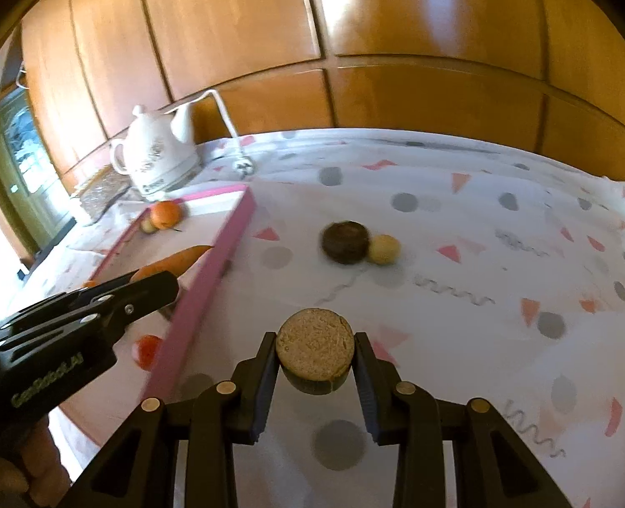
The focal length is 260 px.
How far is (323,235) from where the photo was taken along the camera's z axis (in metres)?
0.221

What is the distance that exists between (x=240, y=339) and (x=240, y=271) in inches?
2.79

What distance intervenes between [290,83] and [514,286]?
1.491ft

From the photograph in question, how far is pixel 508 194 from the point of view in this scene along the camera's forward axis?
0.242 m

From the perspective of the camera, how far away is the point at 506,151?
31.2cm

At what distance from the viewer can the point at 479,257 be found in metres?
0.199

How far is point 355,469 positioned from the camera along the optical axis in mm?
100

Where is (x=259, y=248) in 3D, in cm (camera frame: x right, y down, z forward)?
(-5.1, -0.6, 24.7)

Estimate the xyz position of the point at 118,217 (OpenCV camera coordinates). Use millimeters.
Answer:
(-398, -83, 414)

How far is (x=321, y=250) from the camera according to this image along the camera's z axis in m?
0.234

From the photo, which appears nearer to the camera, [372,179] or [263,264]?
[263,264]

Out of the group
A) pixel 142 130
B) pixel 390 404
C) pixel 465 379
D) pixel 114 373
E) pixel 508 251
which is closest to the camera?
pixel 390 404

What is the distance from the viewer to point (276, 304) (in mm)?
195

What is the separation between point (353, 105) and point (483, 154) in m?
0.234

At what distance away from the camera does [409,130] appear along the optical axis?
1.258 ft

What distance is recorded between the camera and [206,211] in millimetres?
314

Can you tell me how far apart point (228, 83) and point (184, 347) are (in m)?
0.488

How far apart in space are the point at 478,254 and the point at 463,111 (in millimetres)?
283

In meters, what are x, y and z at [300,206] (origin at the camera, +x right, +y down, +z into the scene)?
(-0.014, -0.054, 0.290)

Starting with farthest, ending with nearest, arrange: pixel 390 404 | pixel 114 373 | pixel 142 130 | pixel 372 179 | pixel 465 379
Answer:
pixel 142 130, pixel 372 179, pixel 114 373, pixel 465 379, pixel 390 404

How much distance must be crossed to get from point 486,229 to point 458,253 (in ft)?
0.187

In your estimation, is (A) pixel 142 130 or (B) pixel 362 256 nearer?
(B) pixel 362 256
